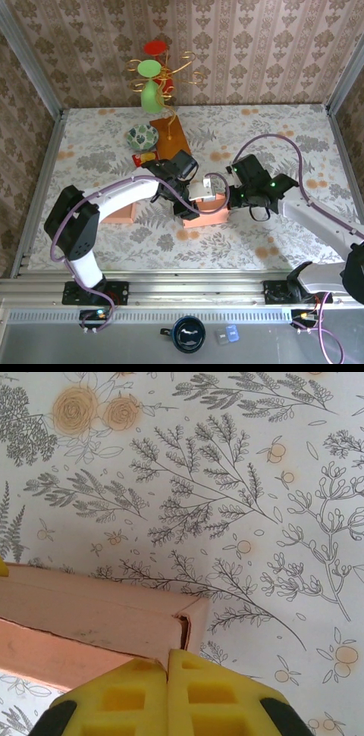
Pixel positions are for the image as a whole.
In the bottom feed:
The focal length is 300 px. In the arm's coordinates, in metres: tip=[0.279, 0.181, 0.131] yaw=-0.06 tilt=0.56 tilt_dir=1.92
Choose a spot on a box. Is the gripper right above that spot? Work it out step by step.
Box: at (55, 622)
Where the gripper would land: (205, 617)
Error right in the image ≈ -0.038 m
Error up in the image ≈ 0.013 m
Image right, in the arm's axes = (cos(yaw), sin(yaw)) = (cos(-0.06), sin(-0.06)) = (0.998, -0.060)
Image up, in the arm's axes = (-sin(yaw), cos(yaw)) = (0.060, 0.998)
Move = error right * image right + error up * image up = -0.038 * (0.998, -0.060) + 0.013 * (0.060, 0.998) = (-0.037, 0.015) m
New position = tip + move = (0.279, 0.181) + (-0.037, 0.015) = (0.242, 0.196) m
Length of the move = sqrt((-0.037)^2 + 0.015^2) = 0.040 m
Lined up (within 0.02 m)? 0.040 >= 0.02, so no
